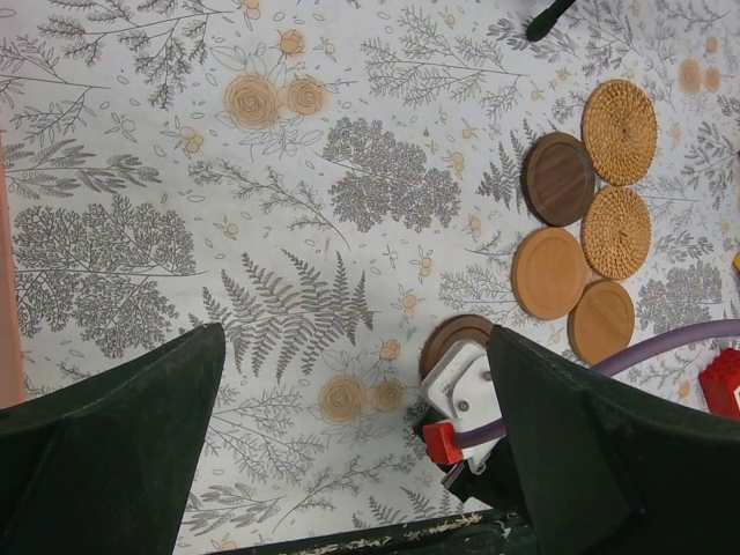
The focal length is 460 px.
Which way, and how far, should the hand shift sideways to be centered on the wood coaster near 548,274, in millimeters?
181 millimeters to the right
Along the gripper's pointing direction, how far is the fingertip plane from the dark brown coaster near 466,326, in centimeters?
14.5 centimeters
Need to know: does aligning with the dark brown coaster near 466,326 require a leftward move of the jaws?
no
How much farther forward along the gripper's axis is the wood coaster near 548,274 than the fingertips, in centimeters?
20.3 centimeters
